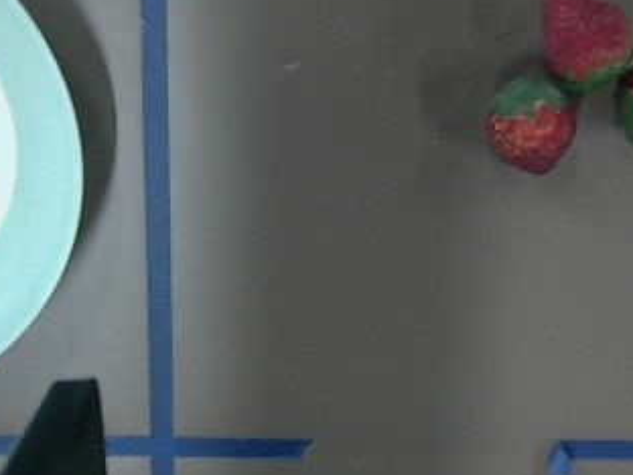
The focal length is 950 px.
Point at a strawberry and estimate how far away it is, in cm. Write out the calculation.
Location: (591, 51)
Edges: (544, 37), (631, 37)
Size in the image = 631 - 544 = 87 px
Real size: about 2.9 cm
Depth = focal length * real size / size in the image = 950 * 2.9 / 87 = 31.7 cm
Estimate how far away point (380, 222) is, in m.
0.373
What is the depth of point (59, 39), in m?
0.350
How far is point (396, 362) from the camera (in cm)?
39.2
